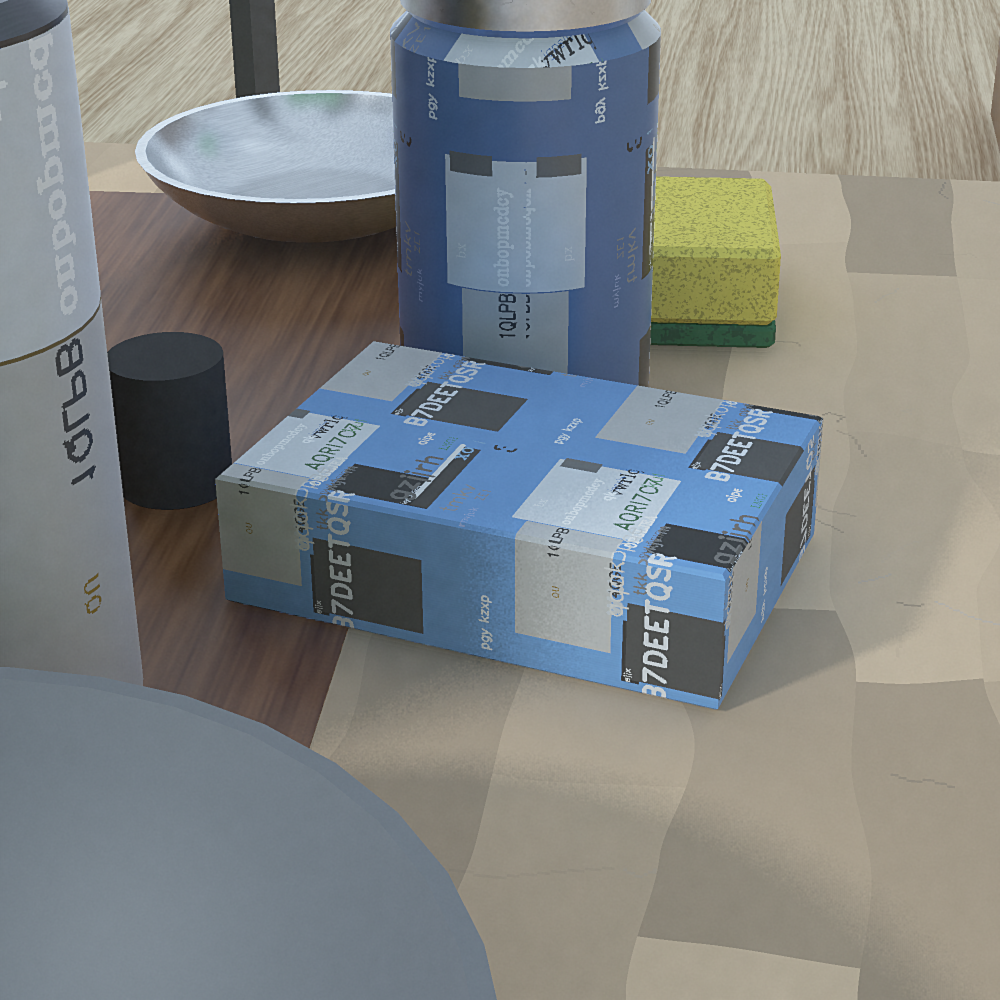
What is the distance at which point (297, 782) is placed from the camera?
0.263 m

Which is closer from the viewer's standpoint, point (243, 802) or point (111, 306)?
point (243, 802)

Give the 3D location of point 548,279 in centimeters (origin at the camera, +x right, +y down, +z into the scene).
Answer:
(1.1, -4.8, 42.9)

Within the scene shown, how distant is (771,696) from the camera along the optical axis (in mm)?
364

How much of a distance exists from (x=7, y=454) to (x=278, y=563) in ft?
0.281

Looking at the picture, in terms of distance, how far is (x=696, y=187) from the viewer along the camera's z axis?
1.740 feet

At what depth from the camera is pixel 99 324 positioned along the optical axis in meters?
0.321

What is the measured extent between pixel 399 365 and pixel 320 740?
0.103 metres

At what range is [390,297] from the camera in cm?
53.3

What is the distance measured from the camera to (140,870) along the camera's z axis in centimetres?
27.7

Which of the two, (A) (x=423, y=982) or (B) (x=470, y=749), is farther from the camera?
(B) (x=470, y=749)

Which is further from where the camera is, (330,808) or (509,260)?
(509,260)

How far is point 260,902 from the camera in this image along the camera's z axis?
0.267 meters

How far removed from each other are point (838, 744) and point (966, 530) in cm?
8.7

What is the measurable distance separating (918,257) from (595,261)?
0.531 feet

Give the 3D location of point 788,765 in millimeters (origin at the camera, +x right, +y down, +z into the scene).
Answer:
(51, 47, 345)

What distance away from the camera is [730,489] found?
1.226 ft

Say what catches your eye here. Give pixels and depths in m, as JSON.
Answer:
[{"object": "box", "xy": [527, 518], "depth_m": 0.364}, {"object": "cap", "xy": [170, 418], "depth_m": 0.417}]
